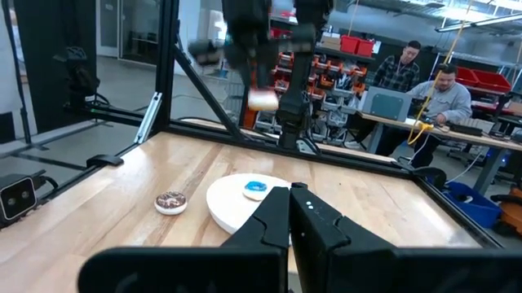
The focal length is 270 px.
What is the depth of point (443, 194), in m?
0.620
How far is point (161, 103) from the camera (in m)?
0.690
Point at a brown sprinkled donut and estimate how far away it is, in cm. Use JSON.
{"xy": [171, 199], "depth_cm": 40.9}
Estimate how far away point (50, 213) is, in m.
0.351
